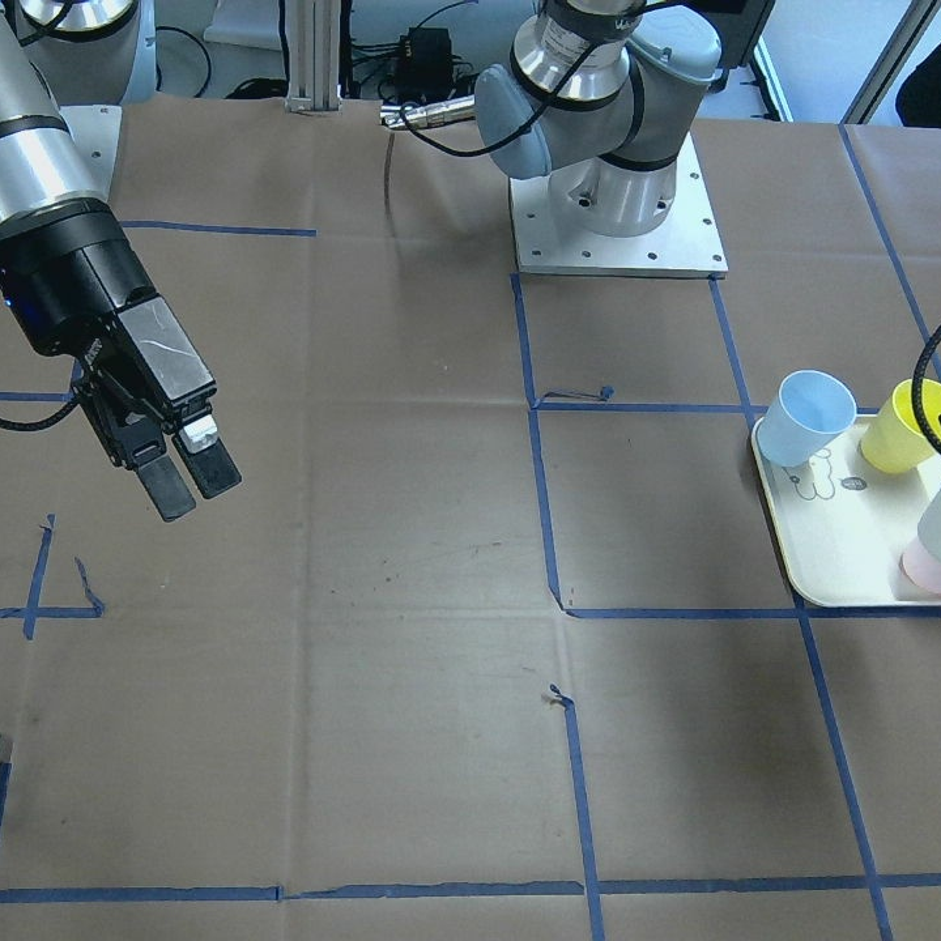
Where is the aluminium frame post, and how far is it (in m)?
(314, 25), 1.088 m
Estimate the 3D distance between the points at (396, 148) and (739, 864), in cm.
87.5
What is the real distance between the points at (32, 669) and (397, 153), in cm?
74.5
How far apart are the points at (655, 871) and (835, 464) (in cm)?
46.9
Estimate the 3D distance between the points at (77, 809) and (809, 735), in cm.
64.6
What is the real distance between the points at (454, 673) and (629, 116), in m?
0.590
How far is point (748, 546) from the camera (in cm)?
90.7
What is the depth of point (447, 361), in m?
1.007
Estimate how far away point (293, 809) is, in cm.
76.8
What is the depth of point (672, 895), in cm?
74.5
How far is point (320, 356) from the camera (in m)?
0.998
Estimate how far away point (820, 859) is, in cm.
76.7
